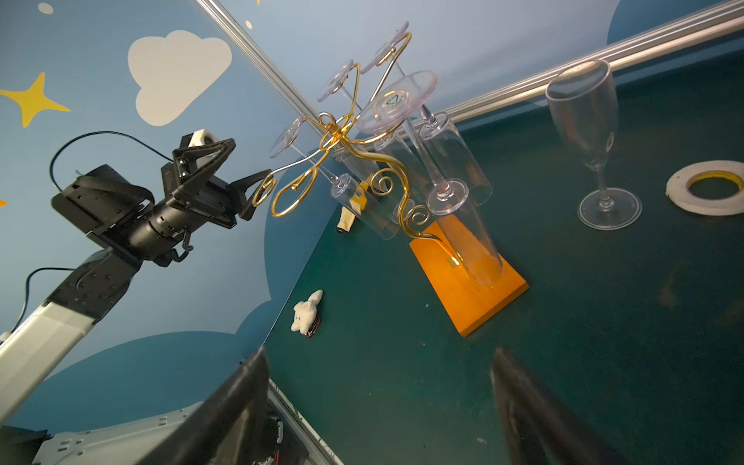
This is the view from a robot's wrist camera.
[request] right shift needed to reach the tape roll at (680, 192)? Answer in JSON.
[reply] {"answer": true}
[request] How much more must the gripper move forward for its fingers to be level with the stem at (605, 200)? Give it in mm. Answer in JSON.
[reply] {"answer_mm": 270}
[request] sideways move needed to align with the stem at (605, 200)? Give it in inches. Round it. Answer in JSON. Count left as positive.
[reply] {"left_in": -13}
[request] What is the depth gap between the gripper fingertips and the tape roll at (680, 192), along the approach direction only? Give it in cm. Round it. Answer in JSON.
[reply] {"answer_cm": 23}
